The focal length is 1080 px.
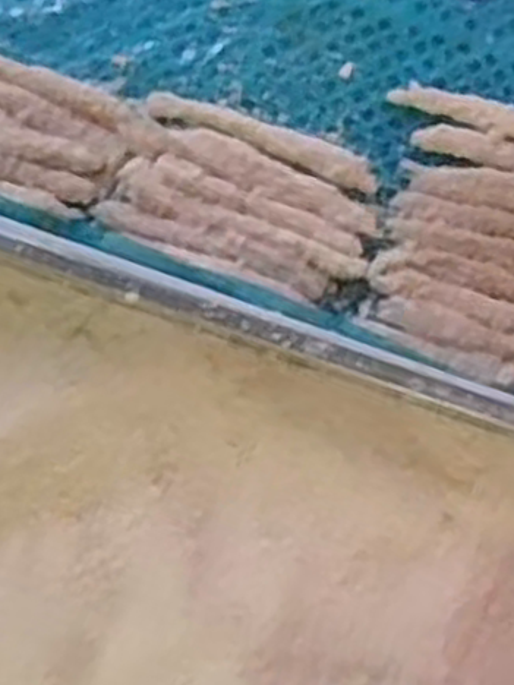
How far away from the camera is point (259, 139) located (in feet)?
1.78

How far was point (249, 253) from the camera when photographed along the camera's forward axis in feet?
1.75

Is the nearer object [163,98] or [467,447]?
[467,447]

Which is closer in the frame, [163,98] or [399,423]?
[399,423]

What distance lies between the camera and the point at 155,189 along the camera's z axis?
0.54 metres

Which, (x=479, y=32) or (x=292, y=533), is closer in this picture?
(x=292, y=533)

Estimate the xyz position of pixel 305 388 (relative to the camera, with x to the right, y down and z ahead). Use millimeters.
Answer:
(23, 21, 504)

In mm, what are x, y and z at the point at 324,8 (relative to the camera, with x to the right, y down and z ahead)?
(36, -180, 563)

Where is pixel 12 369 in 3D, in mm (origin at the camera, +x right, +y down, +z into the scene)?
(-114, 12, 516)

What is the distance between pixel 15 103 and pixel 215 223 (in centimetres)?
12.1

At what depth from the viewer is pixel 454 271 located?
53.3 cm

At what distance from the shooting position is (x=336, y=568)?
20.03 inches

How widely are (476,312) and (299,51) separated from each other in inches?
6.59

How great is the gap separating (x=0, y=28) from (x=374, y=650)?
1.187 feet

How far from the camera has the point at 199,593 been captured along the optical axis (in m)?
0.52

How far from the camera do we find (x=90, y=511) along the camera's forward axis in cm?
52.4

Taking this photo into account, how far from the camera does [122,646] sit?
0.52 meters

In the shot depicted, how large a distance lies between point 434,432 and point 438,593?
0.234ft

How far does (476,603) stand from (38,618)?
20.1cm

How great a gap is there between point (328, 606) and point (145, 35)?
0.30 metres

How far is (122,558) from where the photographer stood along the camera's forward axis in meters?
0.52
